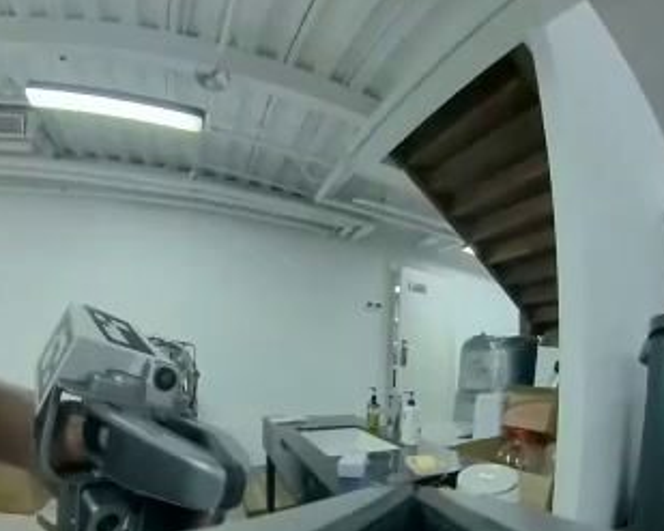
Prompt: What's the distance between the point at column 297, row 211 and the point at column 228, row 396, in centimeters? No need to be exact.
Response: 181 cm

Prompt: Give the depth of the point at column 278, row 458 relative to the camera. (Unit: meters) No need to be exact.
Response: 1.18 m

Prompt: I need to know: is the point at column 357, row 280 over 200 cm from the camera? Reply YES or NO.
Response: YES

